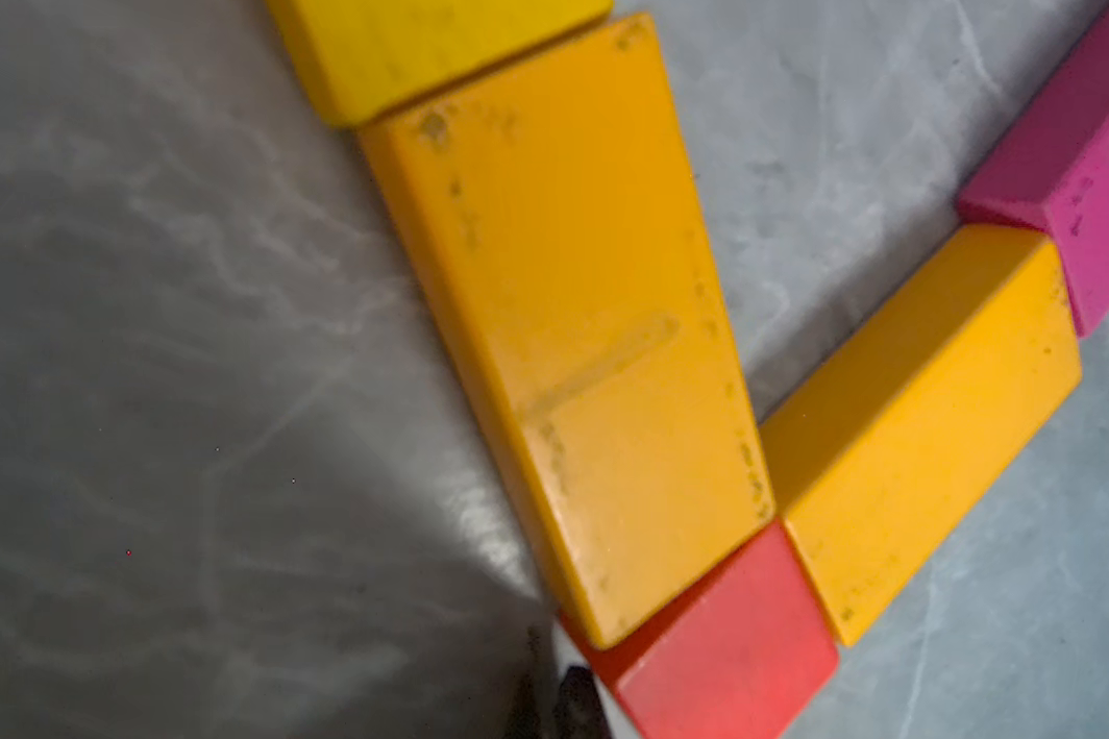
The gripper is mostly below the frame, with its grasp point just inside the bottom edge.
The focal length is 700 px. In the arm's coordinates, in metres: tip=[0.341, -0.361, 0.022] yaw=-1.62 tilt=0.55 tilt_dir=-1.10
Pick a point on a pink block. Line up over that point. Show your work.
Pink block: at (1108, 152)
Going straight down, the gripper lands at: (547, 684)
Offset right in the image ≈ 0.093 m
Offset up in the image ≈ 0.069 m
Image right, in the arm's axes = (cos(yaw), sin(yaw)) = (cos(-1.62), sin(-1.62)) = (-0.049, -0.999)
Image up, in the arm's axes = (-sin(yaw), cos(yaw)) = (0.999, -0.049)
Move = offset right × image right + offset up × image up = 0.093 × (-0.049, -0.999) + 0.069 × (0.999, -0.049) = (0.064, -0.096) m
Goal = tip + move = (0.341, -0.361) + (0.064, -0.096) = (0.405, -0.457) m
Distance to move = √(0.064² + (-0.096)²) = 0.115 m
Lined up already (within 0.02 m)? 0.115 ≥ 0.02, so no
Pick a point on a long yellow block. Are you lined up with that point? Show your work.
Long yellow block: at (900, 430)
Going straight down, the gripper lands at: (547, 684)
Offset right in the image ≈ 0.050 m
Offset up in the image ≈ 0.031 m
Image right, in the arm's axes = (cos(yaw), sin(yaw)) = (cos(-1.62), sin(-1.62)) = (-0.049, -0.999)
Image up, in the arm's axes = (-sin(yaw), cos(yaw)) = (0.999, -0.049)
Move = offset right × image right + offset up × image up = 0.050 × (-0.049, -0.999) + 0.031 × (0.999, -0.049) = (0.029, -0.051) m
Goal = tip + move = (0.341, -0.361) + (0.029, -0.051) = (0.370, -0.412) m
Distance to move = √(0.029² + (-0.051)²) = 0.059 m
Lined up (within 0.02 m)? 0.059 ≥ 0.02, so no
